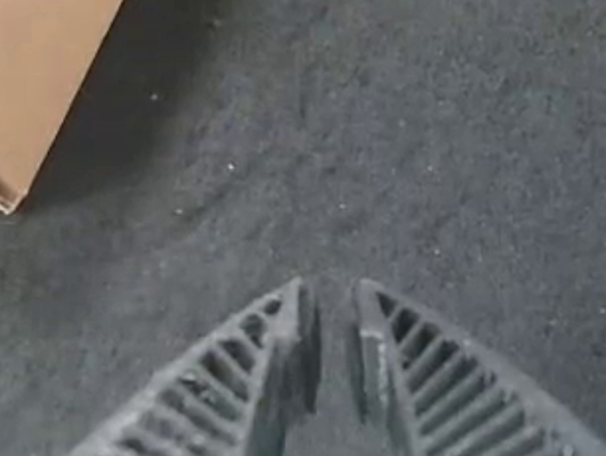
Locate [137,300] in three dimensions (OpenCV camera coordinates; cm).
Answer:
(-3.8, 1.7, 21.5)

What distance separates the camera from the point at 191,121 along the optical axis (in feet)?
0.752

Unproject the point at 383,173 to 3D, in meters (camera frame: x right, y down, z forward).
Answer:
(0.020, -0.013, 0.218)

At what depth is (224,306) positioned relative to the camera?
212 millimetres

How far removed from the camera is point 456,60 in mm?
226

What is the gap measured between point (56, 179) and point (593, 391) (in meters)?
0.137

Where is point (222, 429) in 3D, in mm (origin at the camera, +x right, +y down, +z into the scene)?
(-9, 23, 106)

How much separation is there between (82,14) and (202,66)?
0.031 meters

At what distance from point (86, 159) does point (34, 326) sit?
0.042m

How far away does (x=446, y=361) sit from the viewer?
0.118 m

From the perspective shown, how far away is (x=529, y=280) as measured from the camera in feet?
0.670

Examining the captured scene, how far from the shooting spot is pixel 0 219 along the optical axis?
0.742 feet

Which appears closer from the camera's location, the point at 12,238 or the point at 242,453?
the point at 242,453

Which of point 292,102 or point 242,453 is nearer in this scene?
point 242,453

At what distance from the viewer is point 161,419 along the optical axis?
0.108 meters

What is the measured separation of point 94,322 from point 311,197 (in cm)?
5.8

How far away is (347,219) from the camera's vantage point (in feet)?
0.706

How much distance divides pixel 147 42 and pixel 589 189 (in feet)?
0.392

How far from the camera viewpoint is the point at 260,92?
0.753 feet

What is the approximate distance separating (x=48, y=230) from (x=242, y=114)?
0.054 metres
